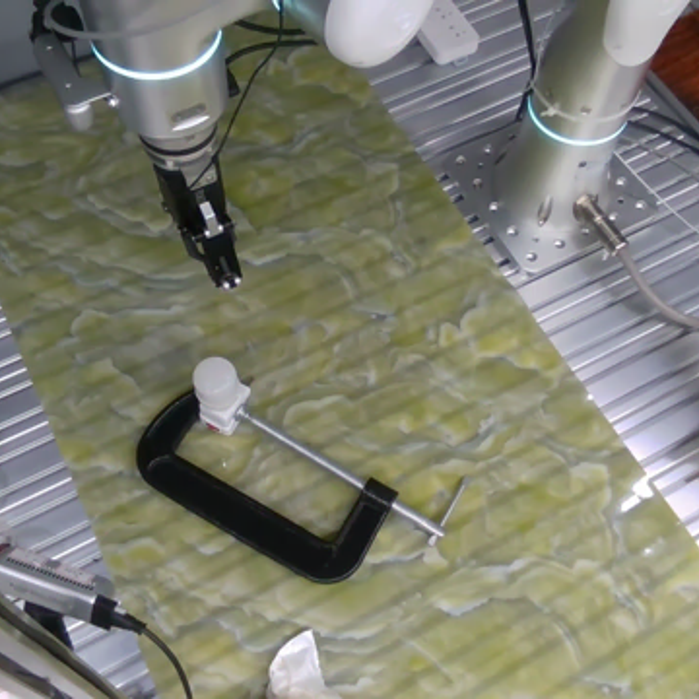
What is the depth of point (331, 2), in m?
0.614
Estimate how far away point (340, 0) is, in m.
0.609
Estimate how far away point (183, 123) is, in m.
0.727
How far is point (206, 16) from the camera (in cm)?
66.0
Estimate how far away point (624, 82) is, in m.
0.998
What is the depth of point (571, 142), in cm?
108.2
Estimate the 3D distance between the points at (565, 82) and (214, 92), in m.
0.465
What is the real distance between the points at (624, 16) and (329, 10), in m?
0.409
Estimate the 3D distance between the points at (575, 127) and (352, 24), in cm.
51.7
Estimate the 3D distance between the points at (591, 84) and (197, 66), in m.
0.500
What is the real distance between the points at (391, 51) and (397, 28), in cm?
2.1
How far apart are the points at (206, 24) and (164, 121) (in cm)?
9.2
